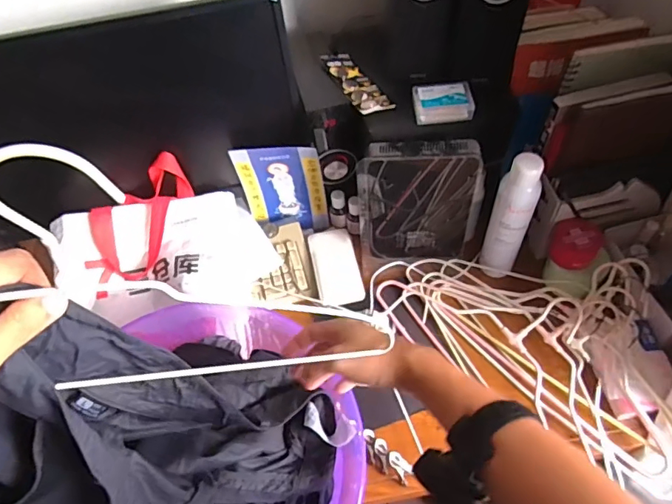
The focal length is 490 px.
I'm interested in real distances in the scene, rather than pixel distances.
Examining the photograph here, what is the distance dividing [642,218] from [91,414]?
2.758 feet

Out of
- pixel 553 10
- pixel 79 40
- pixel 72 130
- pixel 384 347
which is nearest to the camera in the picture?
pixel 384 347

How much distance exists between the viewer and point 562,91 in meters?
0.704

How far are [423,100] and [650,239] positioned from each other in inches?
17.40

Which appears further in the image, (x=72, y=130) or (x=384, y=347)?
(x=72, y=130)

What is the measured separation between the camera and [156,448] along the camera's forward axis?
0.509m

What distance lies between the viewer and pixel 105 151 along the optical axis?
0.809 meters

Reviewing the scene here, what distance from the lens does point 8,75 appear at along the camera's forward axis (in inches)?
27.47

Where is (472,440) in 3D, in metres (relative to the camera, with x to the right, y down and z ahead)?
(0.103, 0.143, 0.375)

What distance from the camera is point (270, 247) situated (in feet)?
2.844

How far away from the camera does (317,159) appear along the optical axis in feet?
2.628

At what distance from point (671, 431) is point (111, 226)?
874mm

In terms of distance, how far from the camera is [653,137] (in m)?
0.786

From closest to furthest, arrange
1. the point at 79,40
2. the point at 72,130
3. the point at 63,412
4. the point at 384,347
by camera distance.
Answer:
the point at 63,412 → the point at 384,347 → the point at 79,40 → the point at 72,130

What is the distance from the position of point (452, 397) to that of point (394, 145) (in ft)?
1.265

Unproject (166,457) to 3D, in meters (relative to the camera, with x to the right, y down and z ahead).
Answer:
(-0.170, 0.206, 0.495)

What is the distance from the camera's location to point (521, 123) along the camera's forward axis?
2.630ft

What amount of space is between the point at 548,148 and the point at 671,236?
0.258m

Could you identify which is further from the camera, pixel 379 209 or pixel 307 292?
pixel 379 209

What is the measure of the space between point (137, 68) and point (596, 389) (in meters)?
0.799

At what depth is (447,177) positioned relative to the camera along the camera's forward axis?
0.967 metres

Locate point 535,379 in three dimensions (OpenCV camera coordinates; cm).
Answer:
(28.2, 18.0, 69.8)

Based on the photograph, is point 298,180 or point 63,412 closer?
point 63,412
